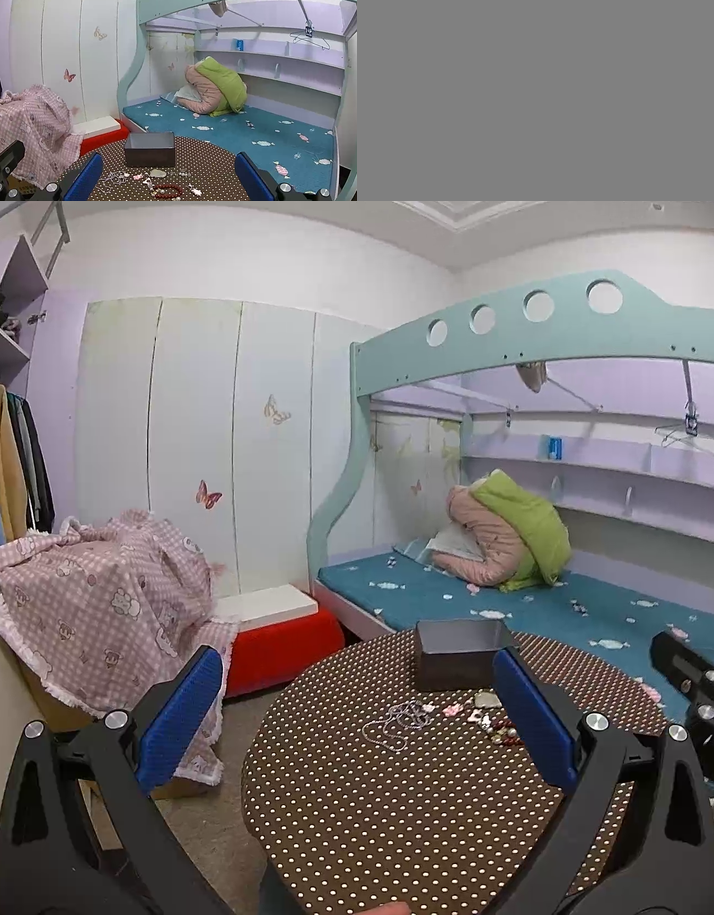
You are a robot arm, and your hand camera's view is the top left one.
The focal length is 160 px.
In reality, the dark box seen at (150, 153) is 14 centimetres wide.
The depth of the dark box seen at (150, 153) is 43 centimetres.
